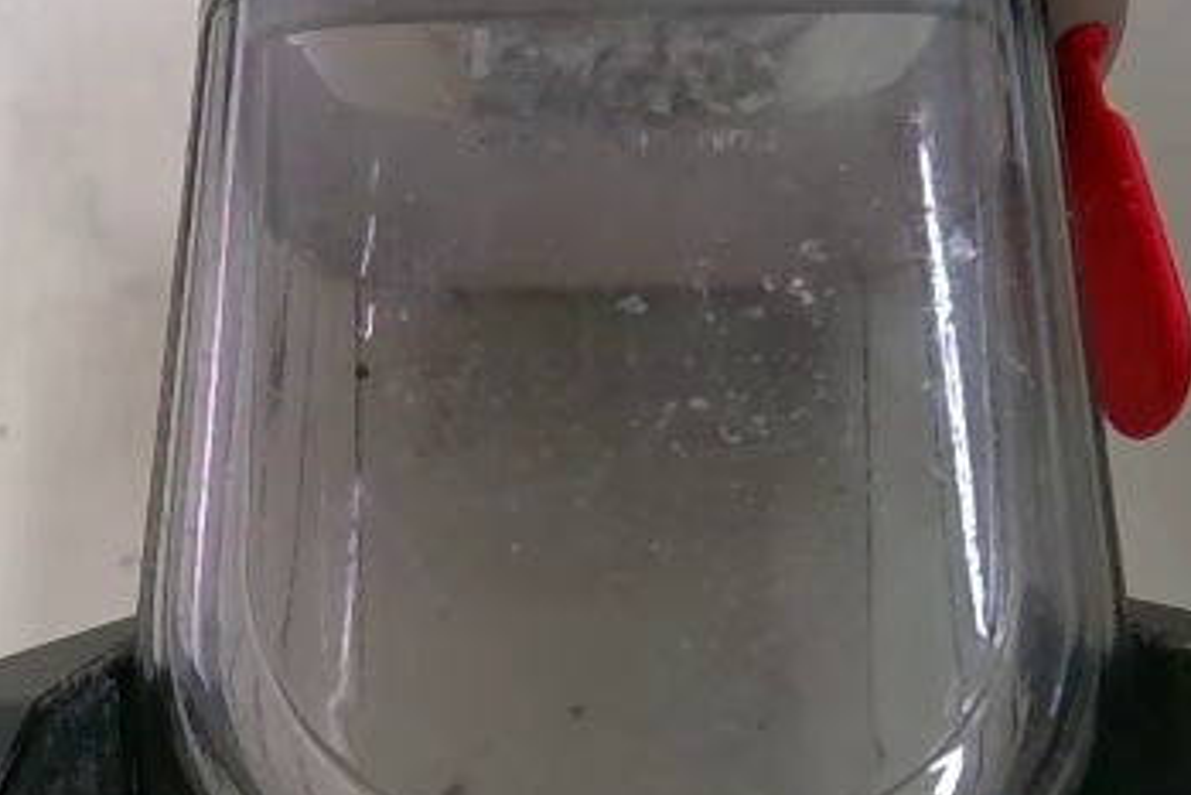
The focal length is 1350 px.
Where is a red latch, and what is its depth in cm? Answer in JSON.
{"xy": [1134, 281], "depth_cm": 10.5}
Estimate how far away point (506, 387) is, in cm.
9.5
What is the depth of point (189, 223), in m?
0.10
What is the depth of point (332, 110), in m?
0.10
